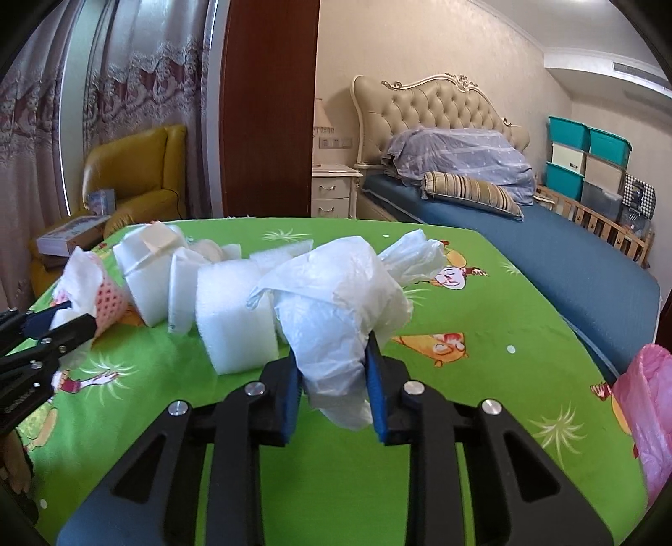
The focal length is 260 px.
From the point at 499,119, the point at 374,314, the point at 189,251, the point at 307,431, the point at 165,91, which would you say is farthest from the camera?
the point at 499,119

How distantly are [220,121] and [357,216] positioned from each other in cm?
146.0

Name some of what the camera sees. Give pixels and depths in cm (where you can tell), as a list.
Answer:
- pink plastic bag (647, 416)
- crumpled white plastic bag (340, 302): 9.6 cm

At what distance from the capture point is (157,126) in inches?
49.58

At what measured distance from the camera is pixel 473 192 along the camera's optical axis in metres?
1.125

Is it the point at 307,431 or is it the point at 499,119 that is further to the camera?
the point at 499,119

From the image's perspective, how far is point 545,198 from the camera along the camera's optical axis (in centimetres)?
230.9

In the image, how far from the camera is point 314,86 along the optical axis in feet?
1.954

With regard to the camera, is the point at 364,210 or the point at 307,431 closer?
the point at 307,431

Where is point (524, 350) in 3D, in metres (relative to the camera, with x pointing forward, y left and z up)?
(0.207, -0.194, -0.075)

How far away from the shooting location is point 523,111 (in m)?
1.913

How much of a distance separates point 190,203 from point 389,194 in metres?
1.350

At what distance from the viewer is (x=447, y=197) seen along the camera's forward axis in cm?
117.2

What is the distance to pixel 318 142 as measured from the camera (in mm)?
1755

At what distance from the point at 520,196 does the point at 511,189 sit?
0.105 m

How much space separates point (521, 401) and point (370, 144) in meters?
1.954

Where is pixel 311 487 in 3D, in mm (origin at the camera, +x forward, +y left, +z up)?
(114, 14, -123)

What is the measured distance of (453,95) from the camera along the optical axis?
5.422 feet
